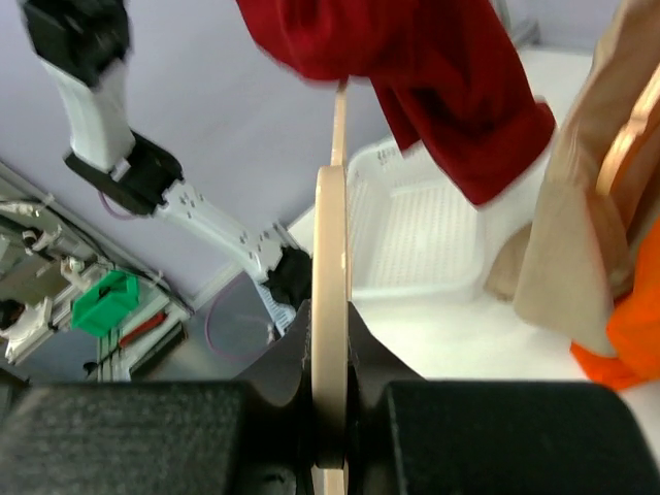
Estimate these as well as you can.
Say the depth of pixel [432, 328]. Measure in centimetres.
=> 61.6
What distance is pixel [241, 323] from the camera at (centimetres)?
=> 84.2
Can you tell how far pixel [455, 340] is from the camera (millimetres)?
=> 587
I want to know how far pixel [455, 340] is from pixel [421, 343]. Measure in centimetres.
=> 5.1
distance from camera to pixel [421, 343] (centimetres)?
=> 61.0
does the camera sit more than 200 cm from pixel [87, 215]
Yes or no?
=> no
